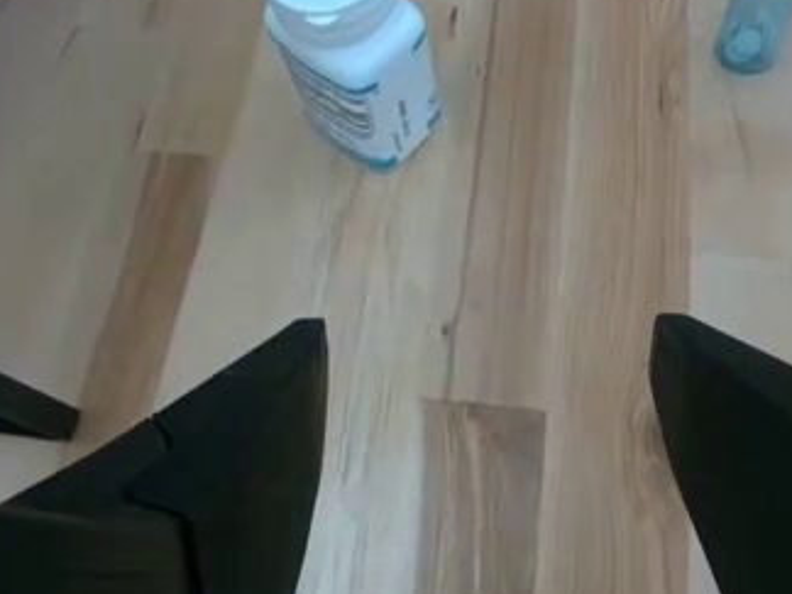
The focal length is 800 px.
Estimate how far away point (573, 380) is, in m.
0.254
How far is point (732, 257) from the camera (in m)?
0.266
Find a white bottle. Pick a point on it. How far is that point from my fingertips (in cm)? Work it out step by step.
Where the fingertips would meet: pixel (489, 354), depth ≈ 11.0 cm
White bottle: pixel (348, 37), depth ≈ 23.7 cm
Ahead = object depth - fingertip depth = 23.7 - 11.0 = 12.7 cm
Right of the fingertips ≈ -3.0 cm
Down from the fingertips ≈ -7.2 cm
Straight-line distance = √(ahead² + right² + down²) = √(12.7² + (-3.0)² + (-7.2)²) = 14.9 cm
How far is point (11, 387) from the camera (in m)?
0.231
